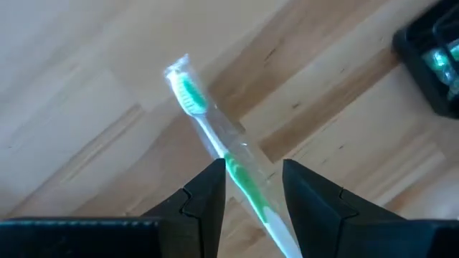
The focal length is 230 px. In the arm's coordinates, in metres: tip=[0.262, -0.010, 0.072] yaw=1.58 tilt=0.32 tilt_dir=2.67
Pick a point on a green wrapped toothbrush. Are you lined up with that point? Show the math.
Green wrapped toothbrush: pixel (216, 136)
Going straight down, the gripper lands at: (230, 149)
Error right in the image ≈ -0.011 m
Error up in the image ≈ 0.010 m
Image right, in the arm's axes = (cos(yaw), sin(yaw)) = (cos(1.58), sin(1.58)) = (-0.009, 1.000)
Image up, in the arm's axes = (-sin(yaw), cos(yaw)) = (-1.000, -0.009)
Move = error right × image right + error up × image up = -0.011 × (-0.009, 1.000) + 0.010 × (-1.000, -0.009) = (-0.010, -0.011) m
Goal = tip + move = (0.262, -0.010) + (-0.010, -0.011) = (0.252, -0.021) m
Length of the move = √((-0.010)² + (-0.011)²) = 0.015 m
Lined up (within 0.02 m)? 0.015 < 0.02, so yes
